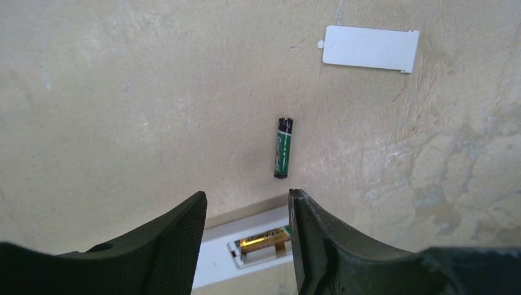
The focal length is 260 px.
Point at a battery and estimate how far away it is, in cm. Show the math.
Position in the image: (284, 121)
Edge pixels: (279, 178), (286, 117)
Apparent size = √((286 - 279)² + (178 - 117)²) = 61 px
Actual size ≈ 4.5 cm
Depth = focal length · actual size / apparent size = 260 · 4.5 / 61 = 19.2 cm
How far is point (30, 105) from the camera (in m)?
0.188
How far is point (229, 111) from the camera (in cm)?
18.7
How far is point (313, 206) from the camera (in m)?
0.115
